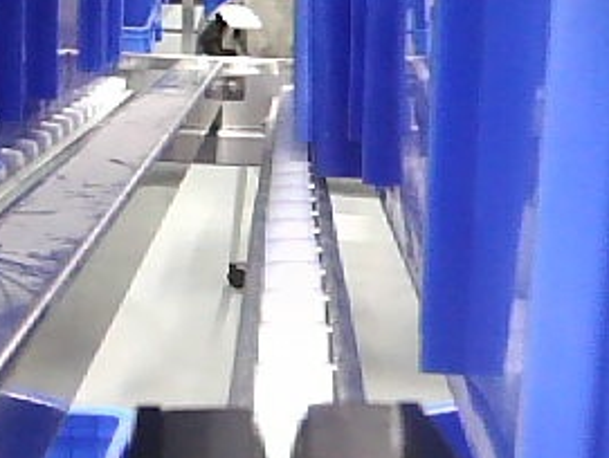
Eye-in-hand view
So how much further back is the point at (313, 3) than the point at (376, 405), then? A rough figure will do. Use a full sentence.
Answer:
Subtracting the depth of the point at (376, 405) from that of the point at (313, 3) gives 19 inches.
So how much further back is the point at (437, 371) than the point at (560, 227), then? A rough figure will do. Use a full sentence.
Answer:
Subtracting the depth of the point at (560, 227) from that of the point at (437, 371) gives 6 inches.
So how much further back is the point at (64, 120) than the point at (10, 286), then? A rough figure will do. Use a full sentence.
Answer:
Subtracting the depth of the point at (10, 286) from that of the point at (64, 120) gives 16 inches.
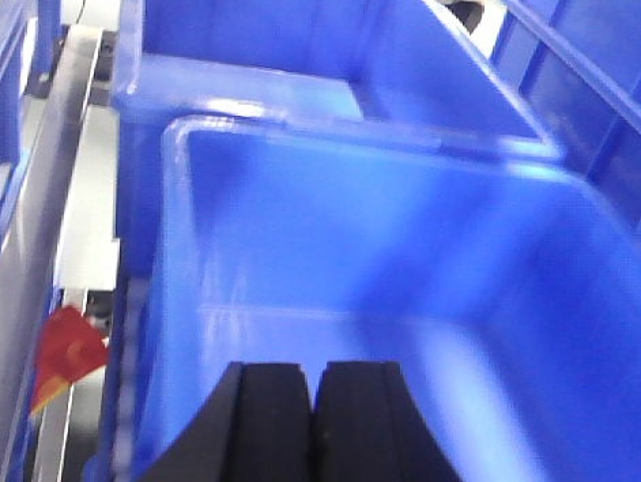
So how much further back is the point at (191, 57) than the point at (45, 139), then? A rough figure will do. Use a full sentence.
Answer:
Subtracting the depth of the point at (45, 139) from that of the point at (191, 57) gives 10 inches.
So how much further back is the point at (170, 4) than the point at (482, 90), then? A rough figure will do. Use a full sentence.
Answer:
Subtracting the depth of the point at (482, 90) from that of the point at (170, 4) gives 7 inches.
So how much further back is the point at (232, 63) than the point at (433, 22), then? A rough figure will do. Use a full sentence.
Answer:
Subtracting the depth of the point at (433, 22) from that of the point at (232, 63) gives 6 inches.
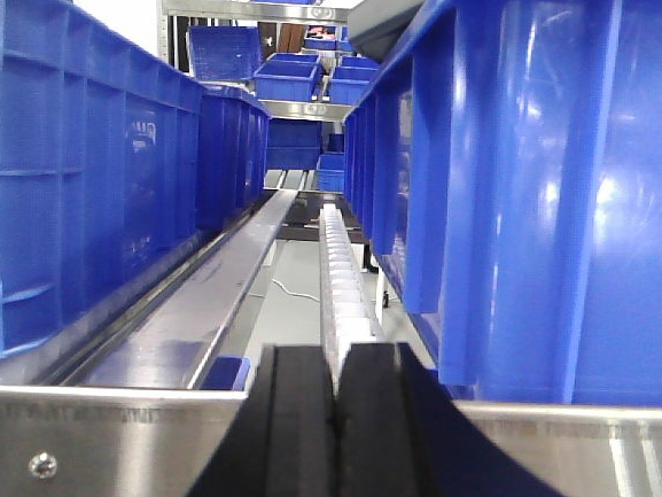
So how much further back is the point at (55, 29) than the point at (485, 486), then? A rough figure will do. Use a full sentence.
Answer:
Subtracting the depth of the point at (485, 486) from that of the point at (55, 29) gives 7 inches.
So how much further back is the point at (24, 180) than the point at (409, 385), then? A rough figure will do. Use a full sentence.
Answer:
Subtracting the depth of the point at (409, 385) from that of the point at (24, 180) gives 6 inches.
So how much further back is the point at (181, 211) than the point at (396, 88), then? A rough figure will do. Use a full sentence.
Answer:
Subtracting the depth of the point at (396, 88) from that of the point at (181, 211) gives 6 inches.
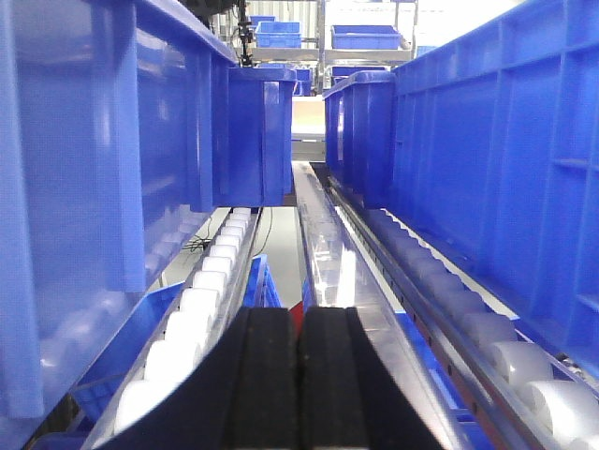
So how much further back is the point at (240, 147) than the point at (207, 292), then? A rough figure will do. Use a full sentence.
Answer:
Subtracting the depth of the point at (207, 292) from that of the point at (240, 147) gives 9 inches.
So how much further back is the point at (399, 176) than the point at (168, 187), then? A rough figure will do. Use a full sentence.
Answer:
Subtracting the depth of the point at (168, 187) from that of the point at (399, 176) gives 7 inches.
